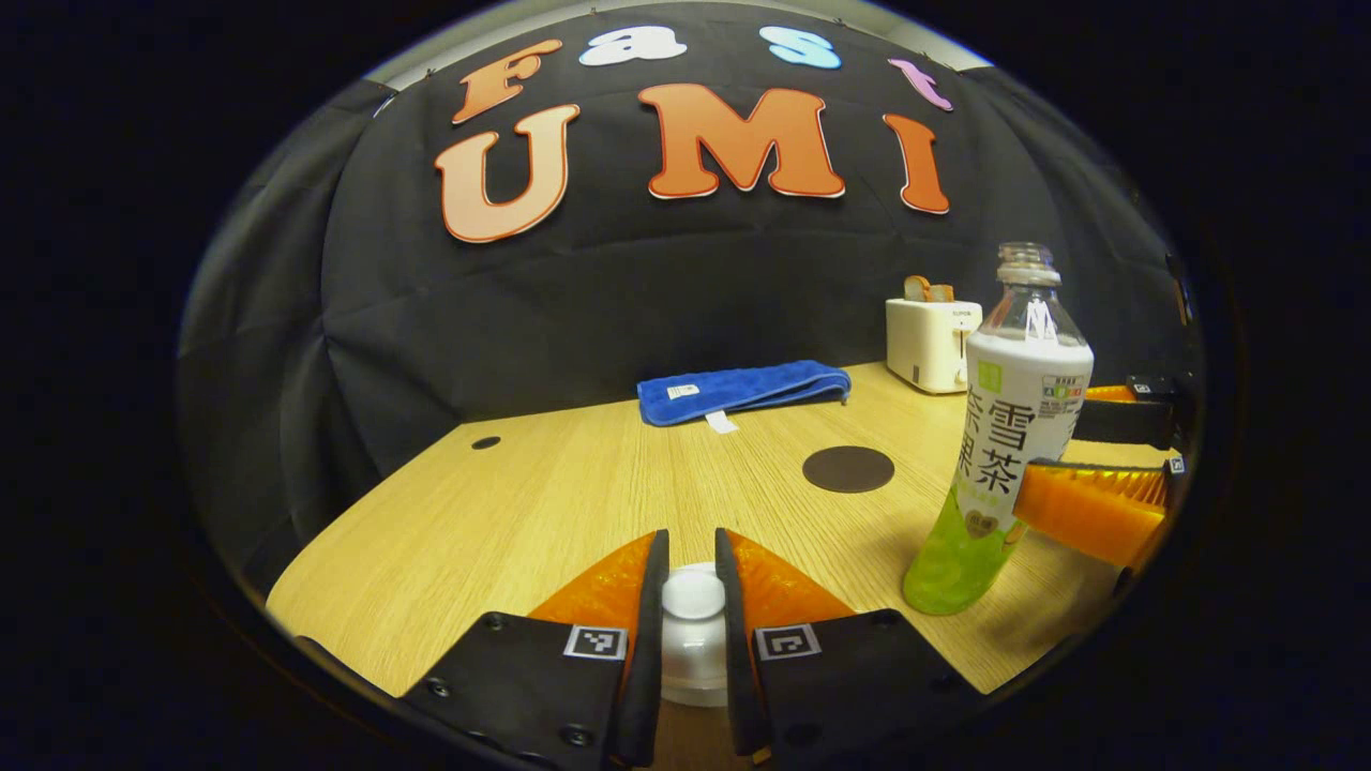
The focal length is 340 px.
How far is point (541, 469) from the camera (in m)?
0.420
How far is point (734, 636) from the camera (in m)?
0.070
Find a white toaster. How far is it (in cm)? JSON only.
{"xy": [930, 328], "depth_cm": 40.3}
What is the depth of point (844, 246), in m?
0.516
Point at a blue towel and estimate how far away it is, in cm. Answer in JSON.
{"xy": [764, 387], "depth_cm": 55.2}
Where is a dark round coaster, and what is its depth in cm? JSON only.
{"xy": [844, 469], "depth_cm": 31.7}
